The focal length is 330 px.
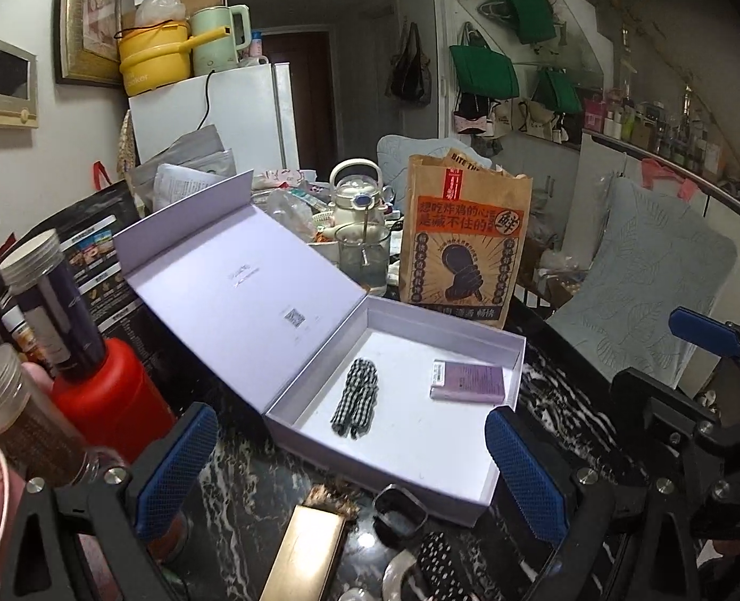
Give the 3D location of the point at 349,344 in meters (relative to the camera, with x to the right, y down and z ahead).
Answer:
(-0.027, 0.059, 0.429)

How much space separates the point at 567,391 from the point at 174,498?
44.2 cm

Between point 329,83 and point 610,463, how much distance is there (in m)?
4.102

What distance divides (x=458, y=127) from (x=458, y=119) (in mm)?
55

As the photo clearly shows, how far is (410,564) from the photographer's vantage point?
194 millimetres

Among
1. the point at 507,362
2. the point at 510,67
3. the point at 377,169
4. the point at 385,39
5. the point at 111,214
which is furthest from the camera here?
the point at 385,39

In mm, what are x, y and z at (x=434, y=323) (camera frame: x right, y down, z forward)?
(84, 30, 421)

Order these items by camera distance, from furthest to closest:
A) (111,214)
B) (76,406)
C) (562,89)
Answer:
(562,89) → (111,214) → (76,406)

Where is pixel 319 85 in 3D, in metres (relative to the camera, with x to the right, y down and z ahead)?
(-0.541, -2.536, 3.205)

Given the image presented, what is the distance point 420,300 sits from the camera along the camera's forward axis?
43.6 cm

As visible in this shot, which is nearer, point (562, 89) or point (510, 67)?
point (510, 67)

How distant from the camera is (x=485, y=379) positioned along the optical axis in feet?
1.209

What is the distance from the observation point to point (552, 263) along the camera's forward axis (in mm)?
1559

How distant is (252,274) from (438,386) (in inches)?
10.14

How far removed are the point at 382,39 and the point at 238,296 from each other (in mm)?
2856

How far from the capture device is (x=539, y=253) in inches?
66.38

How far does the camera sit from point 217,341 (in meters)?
0.306

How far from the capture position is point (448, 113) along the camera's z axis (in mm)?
1740

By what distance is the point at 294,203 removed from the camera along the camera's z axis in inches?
20.70

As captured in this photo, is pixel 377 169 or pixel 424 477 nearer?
pixel 424 477

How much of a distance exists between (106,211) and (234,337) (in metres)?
0.215

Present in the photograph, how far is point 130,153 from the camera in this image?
515 mm

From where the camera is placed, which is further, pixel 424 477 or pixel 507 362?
pixel 507 362
